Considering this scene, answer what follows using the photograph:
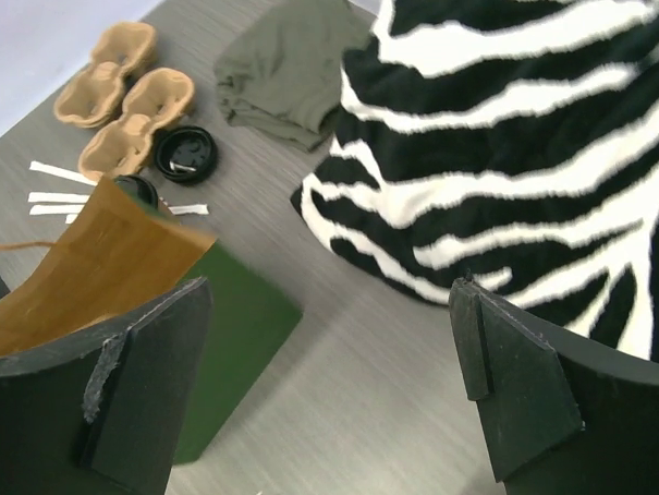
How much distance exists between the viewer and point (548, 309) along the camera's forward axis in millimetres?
353

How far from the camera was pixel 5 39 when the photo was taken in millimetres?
722

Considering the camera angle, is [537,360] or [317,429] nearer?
[537,360]

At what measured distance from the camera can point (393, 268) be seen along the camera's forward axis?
0.496 m

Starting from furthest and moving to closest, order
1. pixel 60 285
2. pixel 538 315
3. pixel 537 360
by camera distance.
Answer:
1. pixel 538 315
2. pixel 60 285
3. pixel 537 360

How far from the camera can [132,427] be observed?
0.317ft

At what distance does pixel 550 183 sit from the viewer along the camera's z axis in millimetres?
333

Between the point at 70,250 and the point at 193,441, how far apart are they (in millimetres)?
265

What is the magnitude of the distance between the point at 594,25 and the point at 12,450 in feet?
1.367

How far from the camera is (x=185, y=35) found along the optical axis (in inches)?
29.94

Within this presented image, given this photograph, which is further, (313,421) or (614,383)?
(313,421)

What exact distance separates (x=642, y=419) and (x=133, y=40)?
0.855 metres

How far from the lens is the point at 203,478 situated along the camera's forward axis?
48.3 cm

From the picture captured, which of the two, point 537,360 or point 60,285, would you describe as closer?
point 537,360

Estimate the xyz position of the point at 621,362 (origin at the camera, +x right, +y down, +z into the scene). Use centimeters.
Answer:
(5.5, 2.2, 7.8)

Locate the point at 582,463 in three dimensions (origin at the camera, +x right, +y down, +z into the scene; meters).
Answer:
(0.044, 0.038, 0.073)

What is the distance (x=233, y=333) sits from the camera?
403 millimetres

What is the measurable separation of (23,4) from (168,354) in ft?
2.858

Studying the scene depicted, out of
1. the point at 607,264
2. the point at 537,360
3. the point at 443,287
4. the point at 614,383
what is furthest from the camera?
the point at 443,287

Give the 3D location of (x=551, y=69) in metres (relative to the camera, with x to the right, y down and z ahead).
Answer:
(0.177, -0.142, 0.331)

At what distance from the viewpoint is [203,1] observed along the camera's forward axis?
0.786m

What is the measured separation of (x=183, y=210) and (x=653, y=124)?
550 mm

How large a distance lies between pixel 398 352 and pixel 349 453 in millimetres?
120
